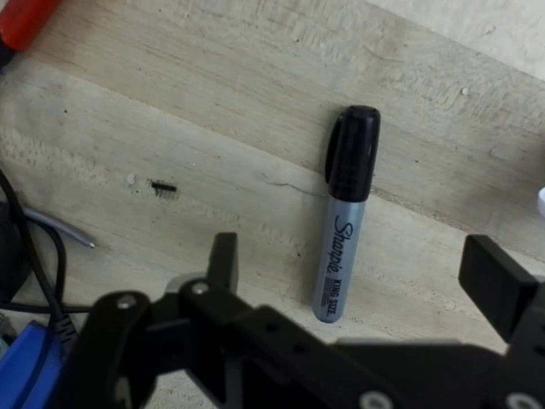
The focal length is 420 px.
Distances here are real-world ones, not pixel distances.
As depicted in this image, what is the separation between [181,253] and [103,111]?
10.1 cm

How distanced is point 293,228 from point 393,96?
0.322 feet

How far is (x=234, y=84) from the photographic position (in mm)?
229

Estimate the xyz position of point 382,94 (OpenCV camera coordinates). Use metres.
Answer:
(0.060, -0.060, 0.226)

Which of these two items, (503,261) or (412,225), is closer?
(503,261)

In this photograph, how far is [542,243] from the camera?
0.258 meters

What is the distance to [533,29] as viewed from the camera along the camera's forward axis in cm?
20.8

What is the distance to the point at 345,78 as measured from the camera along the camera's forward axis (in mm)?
224

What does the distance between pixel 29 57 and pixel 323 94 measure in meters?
0.163

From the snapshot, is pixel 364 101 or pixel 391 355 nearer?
pixel 391 355

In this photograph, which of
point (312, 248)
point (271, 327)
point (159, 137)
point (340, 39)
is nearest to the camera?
point (271, 327)

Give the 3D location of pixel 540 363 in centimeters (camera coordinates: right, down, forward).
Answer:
(5.2, 3.1, 8.0)

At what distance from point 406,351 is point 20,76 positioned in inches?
9.67

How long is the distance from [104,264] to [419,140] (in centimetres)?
21.9

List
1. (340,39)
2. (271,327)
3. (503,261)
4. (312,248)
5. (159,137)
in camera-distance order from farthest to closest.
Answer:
(312,248), (159,137), (340,39), (503,261), (271,327)

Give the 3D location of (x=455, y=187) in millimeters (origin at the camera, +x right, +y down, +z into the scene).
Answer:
(108, -10, 246)

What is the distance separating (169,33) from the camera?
8.65 inches

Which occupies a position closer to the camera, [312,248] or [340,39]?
[340,39]

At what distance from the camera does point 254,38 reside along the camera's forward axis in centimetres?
21.8

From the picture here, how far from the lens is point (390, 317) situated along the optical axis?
0.289 metres

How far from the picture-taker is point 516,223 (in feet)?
0.829

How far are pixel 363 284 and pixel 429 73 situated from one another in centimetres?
13.8

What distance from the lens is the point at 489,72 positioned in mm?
217
